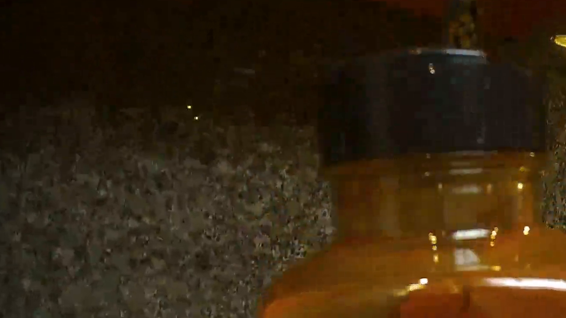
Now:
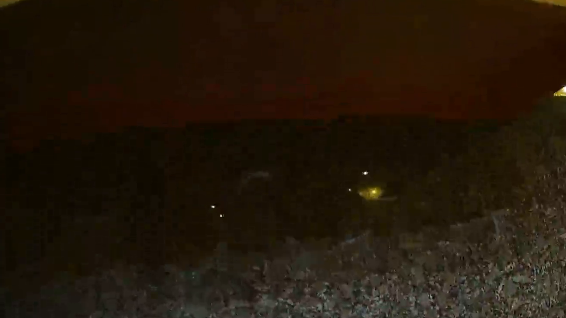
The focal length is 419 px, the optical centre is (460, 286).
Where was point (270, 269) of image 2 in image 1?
[233, 135]
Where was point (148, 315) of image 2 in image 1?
[101, 158]
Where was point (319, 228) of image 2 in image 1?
[293, 102]
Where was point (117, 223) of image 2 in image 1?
[89, 58]
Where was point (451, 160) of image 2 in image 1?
hidden
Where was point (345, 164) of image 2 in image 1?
[333, 42]
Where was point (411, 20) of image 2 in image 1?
out of view
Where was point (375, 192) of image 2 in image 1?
hidden
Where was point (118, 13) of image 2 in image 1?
out of view
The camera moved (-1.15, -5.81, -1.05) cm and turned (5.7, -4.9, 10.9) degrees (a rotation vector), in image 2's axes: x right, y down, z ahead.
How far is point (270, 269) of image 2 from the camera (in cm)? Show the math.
In image 1: (233, 135)
Lens distortion: too large to triangulate
Depth by eye ≈ 49.8 cm
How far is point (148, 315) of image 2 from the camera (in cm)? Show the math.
In image 1: (101, 158)
Lens distortion: too large to triangulate
Depth by eye ≈ 44.5 cm
